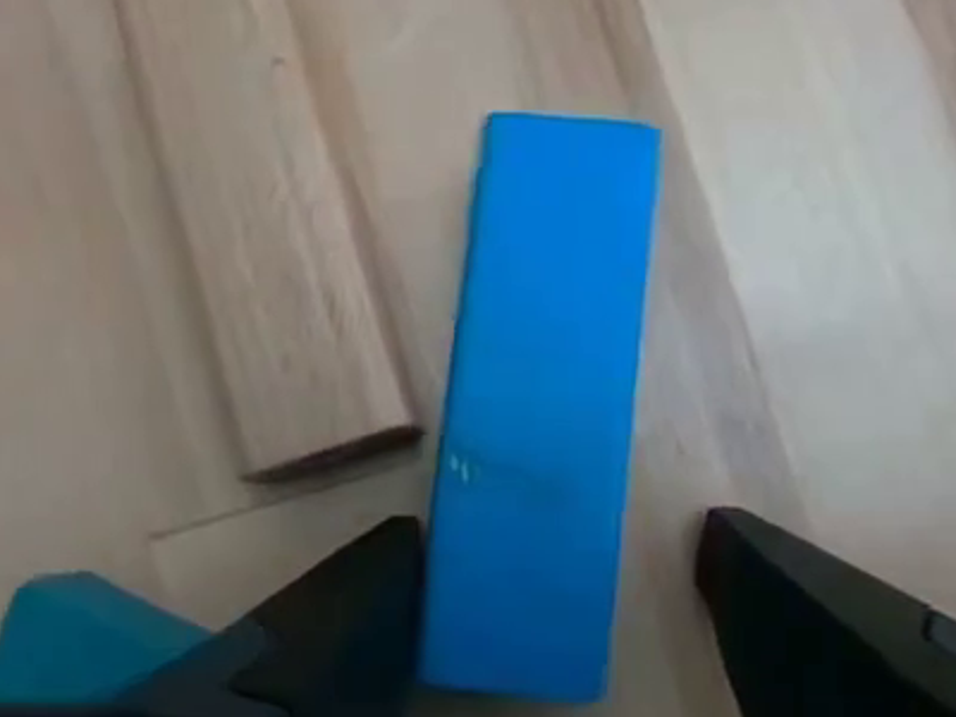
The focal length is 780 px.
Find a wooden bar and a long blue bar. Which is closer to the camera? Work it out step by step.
Wooden bar: at (266, 261), depth ≈ 10.8 cm
Long blue bar: at (541, 455), depth ≈ 8.6 cm
Comparison: 8.6 < 10.8
Closer: long blue bar
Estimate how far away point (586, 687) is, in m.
0.084
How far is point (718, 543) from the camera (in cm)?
9.9
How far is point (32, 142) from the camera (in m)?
0.111
